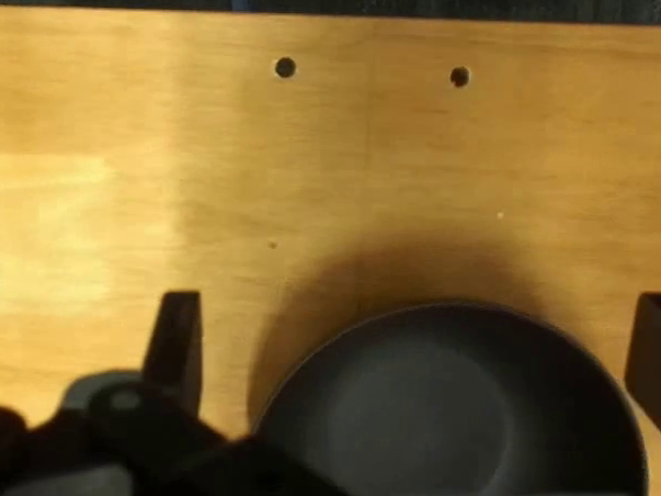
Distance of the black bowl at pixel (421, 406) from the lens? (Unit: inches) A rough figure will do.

Maybe 16 in.

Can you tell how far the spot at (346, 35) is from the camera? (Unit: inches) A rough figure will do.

About 15 in from the camera.

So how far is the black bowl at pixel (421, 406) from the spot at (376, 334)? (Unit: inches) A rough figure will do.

2 in or so.

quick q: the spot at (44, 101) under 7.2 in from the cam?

No

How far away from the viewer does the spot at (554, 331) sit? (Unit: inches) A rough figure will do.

Somewhere near 13 in.

